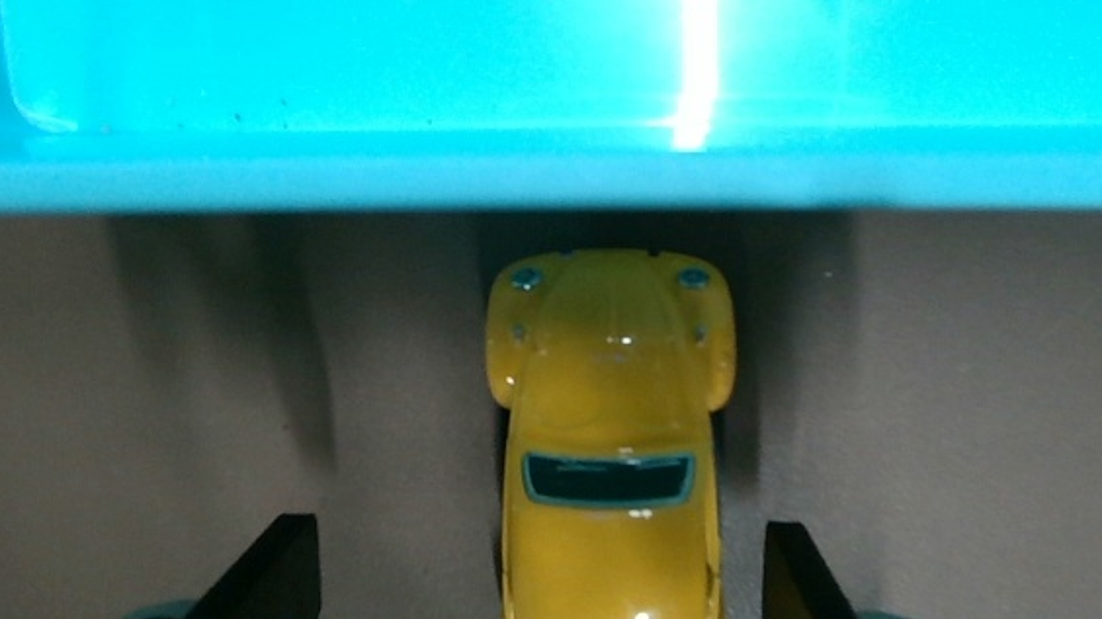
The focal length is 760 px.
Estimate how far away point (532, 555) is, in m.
0.14
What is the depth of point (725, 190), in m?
0.15
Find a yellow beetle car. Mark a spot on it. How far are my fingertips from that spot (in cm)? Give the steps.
Where the fingertips would meet: pixel (542, 563), depth ≈ 16.4 cm
Yellow beetle car: pixel (610, 504), depth ≈ 13.3 cm
Forward = object depth − fingertip depth = 13.3 − 16.4 = -3.1 cm
Right of the fingertips ≈ 1.4 cm
Down from the fingertips ≈ -2.2 cm
Distance = √(forward² + right² + down²) = √((-3.1)² + 1.4² + (-2.2)²) = 4.1 cm
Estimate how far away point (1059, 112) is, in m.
0.15
